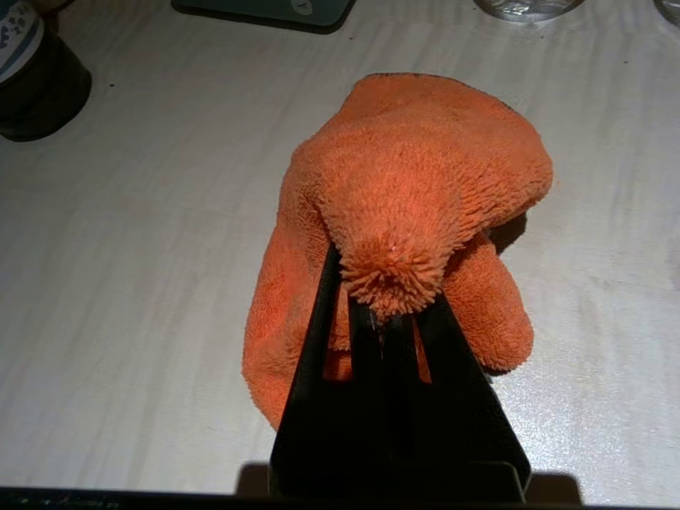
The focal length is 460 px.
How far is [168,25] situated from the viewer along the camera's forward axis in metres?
0.284

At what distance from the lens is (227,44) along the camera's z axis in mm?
267

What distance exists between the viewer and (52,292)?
0.215 m

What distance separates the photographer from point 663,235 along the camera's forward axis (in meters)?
0.179

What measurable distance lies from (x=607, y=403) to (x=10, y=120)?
0.310 m

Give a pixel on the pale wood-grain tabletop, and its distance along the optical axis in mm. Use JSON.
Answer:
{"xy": [54, 283], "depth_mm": 216}

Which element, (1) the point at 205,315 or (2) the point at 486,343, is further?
(1) the point at 205,315

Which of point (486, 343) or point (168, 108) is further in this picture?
point (168, 108)

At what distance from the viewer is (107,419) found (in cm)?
18.4

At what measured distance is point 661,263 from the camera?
175 millimetres

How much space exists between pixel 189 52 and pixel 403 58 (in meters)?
0.127

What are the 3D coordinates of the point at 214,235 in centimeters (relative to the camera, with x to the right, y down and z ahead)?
(-5.9, -0.9, 21.3)

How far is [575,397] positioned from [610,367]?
0.017 meters

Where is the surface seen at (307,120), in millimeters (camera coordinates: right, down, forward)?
(-17, -68, 233)

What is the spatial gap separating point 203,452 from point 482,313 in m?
0.115

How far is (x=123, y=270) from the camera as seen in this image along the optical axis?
8.38 inches

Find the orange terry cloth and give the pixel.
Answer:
[416,171]

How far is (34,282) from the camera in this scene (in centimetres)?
21.8

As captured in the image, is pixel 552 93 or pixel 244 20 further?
pixel 244 20
